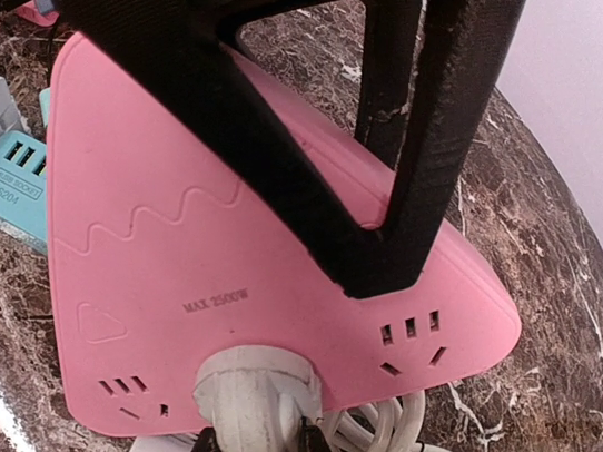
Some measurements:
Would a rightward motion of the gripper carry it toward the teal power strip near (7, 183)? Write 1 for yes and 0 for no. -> 0
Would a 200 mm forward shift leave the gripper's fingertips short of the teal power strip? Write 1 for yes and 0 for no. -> 0
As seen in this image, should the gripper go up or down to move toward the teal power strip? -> Up.
